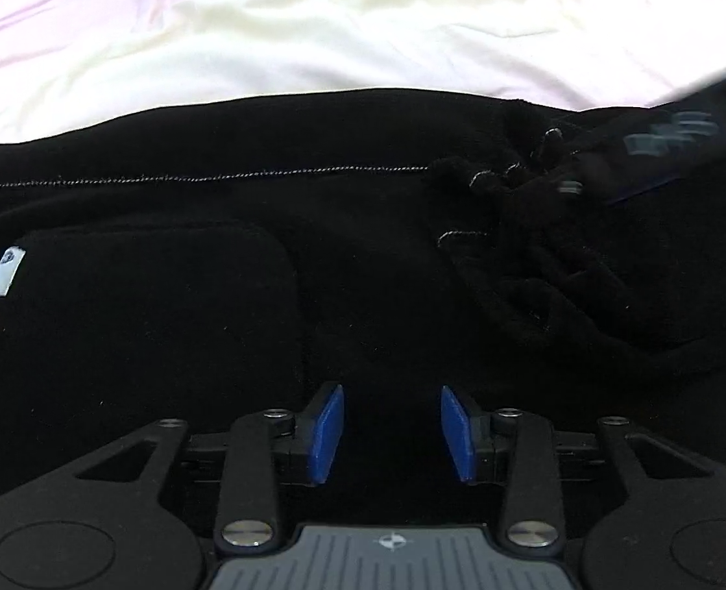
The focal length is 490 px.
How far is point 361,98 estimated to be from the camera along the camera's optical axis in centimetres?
25.7

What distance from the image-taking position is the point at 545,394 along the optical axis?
18.9cm

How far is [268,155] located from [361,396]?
13.9 centimetres

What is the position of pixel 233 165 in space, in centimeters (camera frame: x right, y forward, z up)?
(-6.9, 24.2, 6.8)

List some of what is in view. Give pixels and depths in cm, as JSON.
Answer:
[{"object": "black pants", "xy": [234, 266], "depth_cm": 21.2}, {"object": "small white label", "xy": [2, 271], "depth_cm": 19.2}, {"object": "bed", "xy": [324, 13], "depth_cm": 33.1}]

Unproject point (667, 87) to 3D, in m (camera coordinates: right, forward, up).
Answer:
(0.310, 0.386, 0.212)

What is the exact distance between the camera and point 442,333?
0.205 meters

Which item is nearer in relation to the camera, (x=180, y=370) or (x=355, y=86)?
(x=180, y=370)

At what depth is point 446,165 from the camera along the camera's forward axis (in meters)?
0.241

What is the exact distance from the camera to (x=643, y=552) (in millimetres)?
50

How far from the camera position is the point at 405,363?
0.195 m

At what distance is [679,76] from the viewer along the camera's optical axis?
404 millimetres

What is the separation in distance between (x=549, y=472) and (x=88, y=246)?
8.51 inches

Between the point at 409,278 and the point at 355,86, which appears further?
the point at 355,86

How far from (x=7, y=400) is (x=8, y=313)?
1.65 inches

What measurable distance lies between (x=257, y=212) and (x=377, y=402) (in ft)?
0.365

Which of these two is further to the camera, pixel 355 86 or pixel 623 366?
pixel 355 86

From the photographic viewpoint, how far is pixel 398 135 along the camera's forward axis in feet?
0.844
